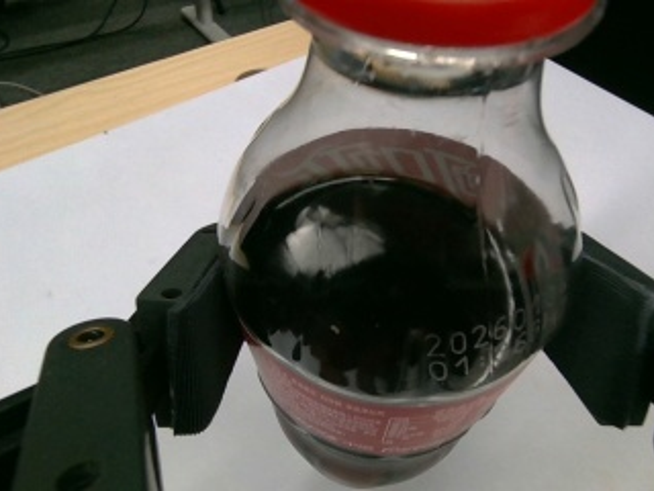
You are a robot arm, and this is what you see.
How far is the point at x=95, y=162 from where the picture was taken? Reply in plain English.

The point at x=95, y=162 has a depth from the camera of 12.1 in.

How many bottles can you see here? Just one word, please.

One

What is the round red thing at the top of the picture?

A bottle cap

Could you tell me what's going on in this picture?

A clear bottle with a red cap, partly filled with dark liquid, sits between the two black jaws of a gripper above a white surface.

